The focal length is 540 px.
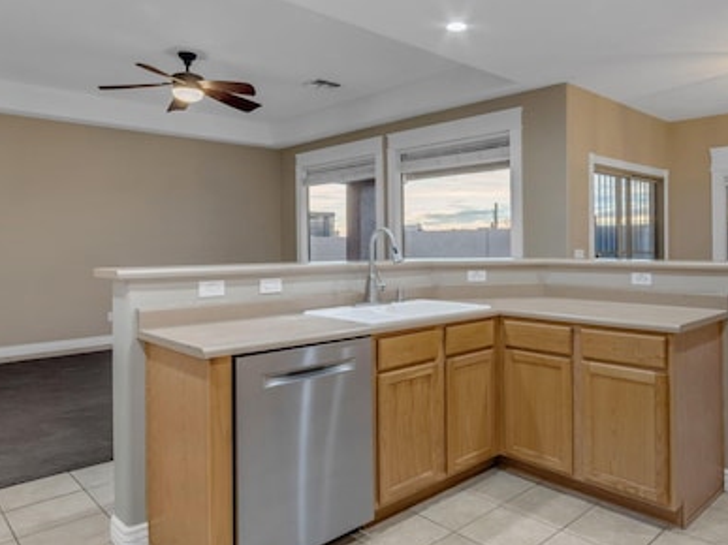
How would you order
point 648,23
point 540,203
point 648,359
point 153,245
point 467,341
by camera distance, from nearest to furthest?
point 648,359, point 467,341, point 648,23, point 540,203, point 153,245

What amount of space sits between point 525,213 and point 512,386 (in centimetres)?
251

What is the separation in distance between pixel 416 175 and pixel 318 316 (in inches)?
145

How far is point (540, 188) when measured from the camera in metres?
4.77

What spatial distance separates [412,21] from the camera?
11.3 ft

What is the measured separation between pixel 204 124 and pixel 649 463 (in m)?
6.57

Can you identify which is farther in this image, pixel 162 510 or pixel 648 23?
pixel 648 23

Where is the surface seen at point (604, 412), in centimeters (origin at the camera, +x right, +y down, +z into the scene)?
(113, 66, 241)

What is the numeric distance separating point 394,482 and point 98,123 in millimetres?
5748

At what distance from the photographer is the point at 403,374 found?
2480 mm

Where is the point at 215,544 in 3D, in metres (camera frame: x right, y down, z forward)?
(-0.49, 0.93, 2.02)

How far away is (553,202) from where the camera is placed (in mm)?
4659

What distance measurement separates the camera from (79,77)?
5722 mm

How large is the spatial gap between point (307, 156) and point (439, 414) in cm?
559

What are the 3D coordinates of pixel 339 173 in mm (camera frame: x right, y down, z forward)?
(-279, -1304, 7128)

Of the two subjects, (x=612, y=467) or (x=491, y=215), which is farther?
(x=491, y=215)

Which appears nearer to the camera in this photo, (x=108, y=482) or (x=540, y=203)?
(x=108, y=482)

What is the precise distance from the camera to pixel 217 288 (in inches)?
102

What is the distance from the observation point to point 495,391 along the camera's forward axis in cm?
288

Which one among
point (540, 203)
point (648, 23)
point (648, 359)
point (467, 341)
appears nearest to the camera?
point (648, 359)

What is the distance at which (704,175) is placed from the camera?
577cm

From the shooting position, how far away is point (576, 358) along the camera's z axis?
2.51 meters

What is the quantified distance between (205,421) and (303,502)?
53cm
